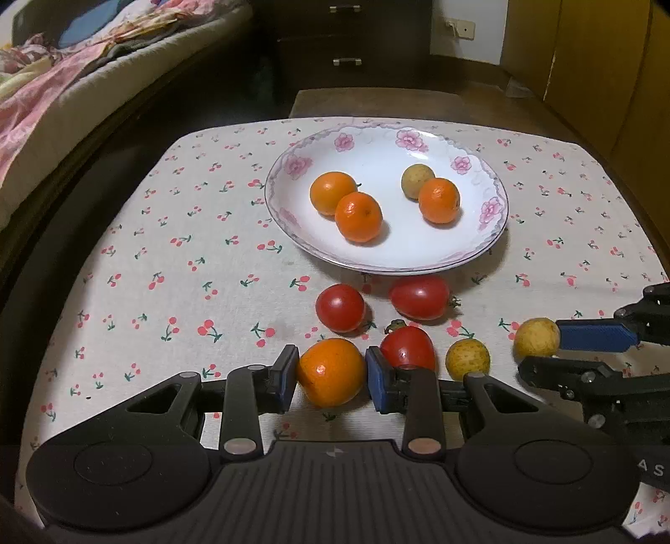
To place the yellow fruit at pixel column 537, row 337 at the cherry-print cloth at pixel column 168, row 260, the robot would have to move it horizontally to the left in the image.
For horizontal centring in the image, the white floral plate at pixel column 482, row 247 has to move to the left.
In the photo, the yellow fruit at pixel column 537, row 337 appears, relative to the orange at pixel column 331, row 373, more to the right.
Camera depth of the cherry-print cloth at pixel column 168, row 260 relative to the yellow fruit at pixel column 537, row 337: farther.
